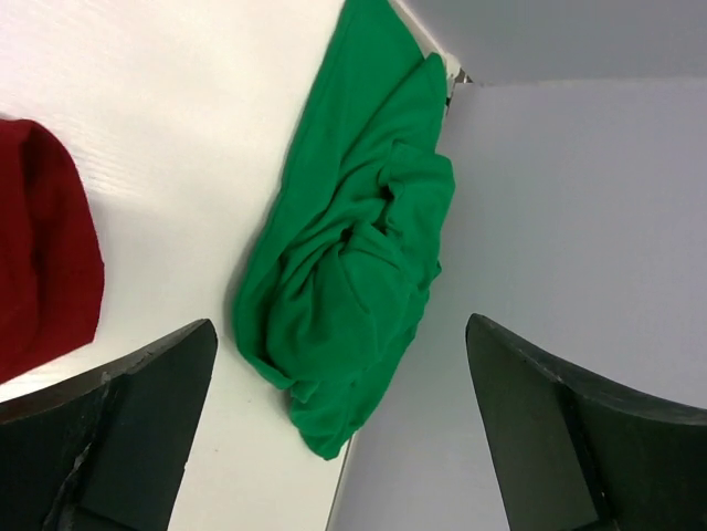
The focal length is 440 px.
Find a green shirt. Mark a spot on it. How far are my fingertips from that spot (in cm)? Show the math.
Where the fingertips would meet: pixel (340, 325), depth ≈ 14.9 cm
Green shirt: pixel (341, 343), depth ≈ 28.9 cm
Ahead = object depth - fingertip depth = 28.9 - 14.9 = 14.0 cm
Right of the fingertips ≈ -0.4 cm
Down from the fingertips ≈ 3.0 cm
Total distance = √(ahead² + right² + down²) = √(14.0² + (-0.4)² + 3.0²) = 14.3 cm
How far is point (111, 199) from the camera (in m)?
0.213
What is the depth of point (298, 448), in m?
0.368
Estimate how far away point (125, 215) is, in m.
0.220
